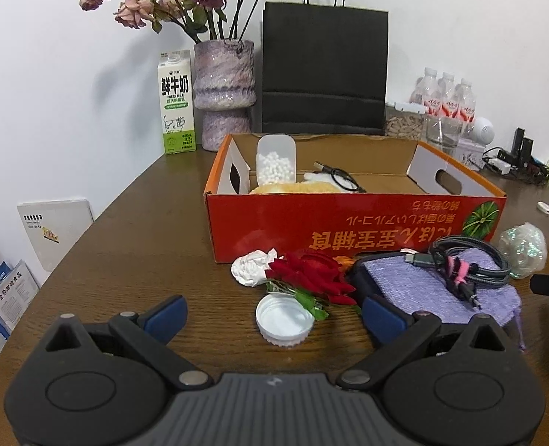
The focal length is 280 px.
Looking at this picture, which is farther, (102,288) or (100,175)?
(100,175)

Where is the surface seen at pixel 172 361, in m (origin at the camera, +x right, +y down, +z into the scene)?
(-0.028, 0.037, 0.064)

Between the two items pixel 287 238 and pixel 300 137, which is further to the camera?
pixel 300 137

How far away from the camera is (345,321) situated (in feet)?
0.643

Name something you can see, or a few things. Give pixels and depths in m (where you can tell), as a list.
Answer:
- red cardboard box [352,225]: 0.238 m
- table [130,240]: 0.291 m
- white bottle cap [284,322]: 0.178 m
- crumpled white tissue [251,268]: 0.228 m
- black cable [339,177]

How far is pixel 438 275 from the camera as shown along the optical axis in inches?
7.59

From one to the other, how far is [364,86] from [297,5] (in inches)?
8.57

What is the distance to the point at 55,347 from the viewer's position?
0.204ft

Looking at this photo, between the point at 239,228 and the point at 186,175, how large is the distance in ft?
0.903

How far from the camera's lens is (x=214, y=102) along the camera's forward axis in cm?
50.5

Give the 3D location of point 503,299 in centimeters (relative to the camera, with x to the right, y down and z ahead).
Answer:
(18.5, 6.1, 16.1)

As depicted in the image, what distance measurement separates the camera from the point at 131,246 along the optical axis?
280 millimetres

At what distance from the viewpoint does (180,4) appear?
1.304 ft

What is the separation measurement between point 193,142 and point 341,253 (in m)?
0.461

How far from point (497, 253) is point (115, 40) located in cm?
87.5

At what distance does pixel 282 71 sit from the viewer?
49.2 centimetres

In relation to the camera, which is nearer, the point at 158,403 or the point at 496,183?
the point at 158,403

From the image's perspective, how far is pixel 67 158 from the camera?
2.234ft
